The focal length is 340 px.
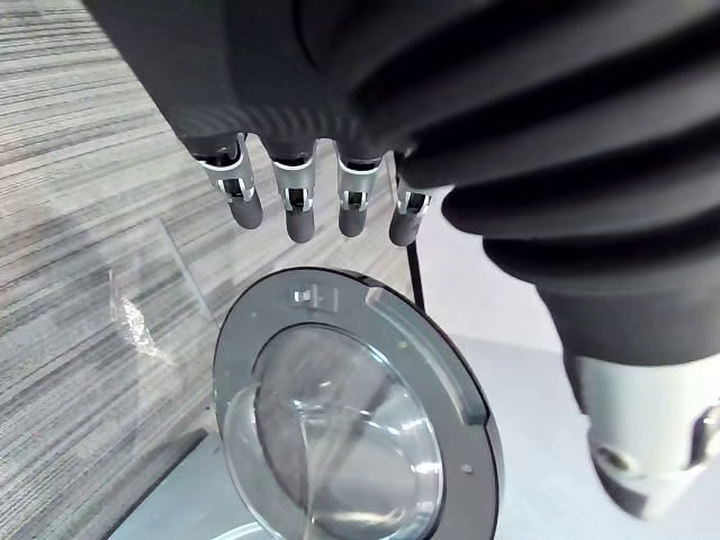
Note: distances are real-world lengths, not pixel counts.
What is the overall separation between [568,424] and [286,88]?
1320mm

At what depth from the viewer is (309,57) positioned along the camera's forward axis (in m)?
0.065

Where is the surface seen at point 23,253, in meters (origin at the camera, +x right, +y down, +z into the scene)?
(-0.502, -0.041, 0.493)

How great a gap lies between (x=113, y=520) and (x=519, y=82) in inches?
34.81

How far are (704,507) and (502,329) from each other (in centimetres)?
75.7

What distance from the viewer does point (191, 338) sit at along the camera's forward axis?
0.713 meters

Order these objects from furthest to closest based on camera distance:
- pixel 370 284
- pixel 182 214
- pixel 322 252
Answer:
1. pixel 322 252
2. pixel 182 214
3. pixel 370 284

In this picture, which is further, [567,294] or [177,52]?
[567,294]

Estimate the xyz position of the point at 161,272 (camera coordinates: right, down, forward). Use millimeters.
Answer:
(-394, -17, 651)

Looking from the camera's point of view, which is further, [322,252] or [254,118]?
[322,252]

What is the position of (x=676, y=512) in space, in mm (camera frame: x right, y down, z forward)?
(790, 588, 847)

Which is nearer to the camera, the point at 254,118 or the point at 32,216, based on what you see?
the point at 254,118

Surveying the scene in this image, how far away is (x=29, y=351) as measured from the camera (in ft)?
1.672

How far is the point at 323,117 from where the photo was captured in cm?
8.2

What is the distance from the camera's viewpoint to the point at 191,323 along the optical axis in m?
0.710

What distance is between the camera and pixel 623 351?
110 millimetres

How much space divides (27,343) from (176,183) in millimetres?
347

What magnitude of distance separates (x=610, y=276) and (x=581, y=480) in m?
1.174

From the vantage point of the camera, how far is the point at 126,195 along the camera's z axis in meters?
0.592

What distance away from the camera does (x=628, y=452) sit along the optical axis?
125 mm

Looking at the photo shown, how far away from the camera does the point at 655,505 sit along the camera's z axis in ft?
0.410

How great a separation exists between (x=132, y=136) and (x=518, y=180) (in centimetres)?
71.9

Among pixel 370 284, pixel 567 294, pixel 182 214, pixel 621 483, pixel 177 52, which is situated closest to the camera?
pixel 177 52
